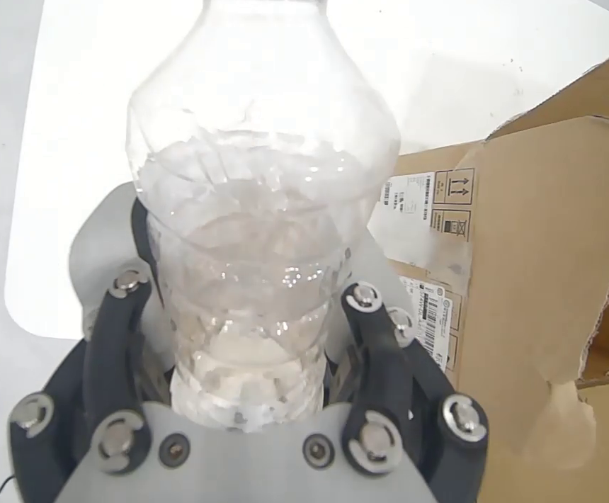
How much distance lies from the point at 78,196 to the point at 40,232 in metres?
0.055

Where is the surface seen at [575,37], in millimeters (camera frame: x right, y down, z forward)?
(440, -341, 544)

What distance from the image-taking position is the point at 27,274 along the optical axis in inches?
12.75

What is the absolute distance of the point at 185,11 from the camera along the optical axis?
0.338 meters

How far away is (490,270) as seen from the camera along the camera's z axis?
0.979 feet

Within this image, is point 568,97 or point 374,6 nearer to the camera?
point 568,97

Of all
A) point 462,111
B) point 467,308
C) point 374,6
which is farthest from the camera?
point 462,111

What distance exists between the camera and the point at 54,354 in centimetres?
87.5

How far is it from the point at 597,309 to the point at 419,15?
0.418 m

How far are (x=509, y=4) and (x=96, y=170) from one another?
62.0 cm

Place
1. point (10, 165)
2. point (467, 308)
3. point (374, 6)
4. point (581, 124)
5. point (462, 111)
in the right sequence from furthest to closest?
point (10, 165) → point (462, 111) → point (374, 6) → point (467, 308) → point (581, 124)

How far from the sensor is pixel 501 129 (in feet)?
0.973

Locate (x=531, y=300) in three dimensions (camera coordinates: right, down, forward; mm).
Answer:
(156, 33, 258)

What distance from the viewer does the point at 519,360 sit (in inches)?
10.53

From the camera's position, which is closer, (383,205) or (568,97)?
(568,97)

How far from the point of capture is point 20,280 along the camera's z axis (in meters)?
0.322

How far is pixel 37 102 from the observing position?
0.298m

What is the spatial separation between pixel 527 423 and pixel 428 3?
0.490 metres

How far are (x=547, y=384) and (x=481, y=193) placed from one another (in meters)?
0.152

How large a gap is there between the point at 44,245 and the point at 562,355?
0.453 m

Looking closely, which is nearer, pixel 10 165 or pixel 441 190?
pixel 441 190

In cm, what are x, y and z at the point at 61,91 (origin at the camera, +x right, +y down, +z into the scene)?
(-25.6, -16.9, 30.6)

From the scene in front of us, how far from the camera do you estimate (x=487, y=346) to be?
0.976ft
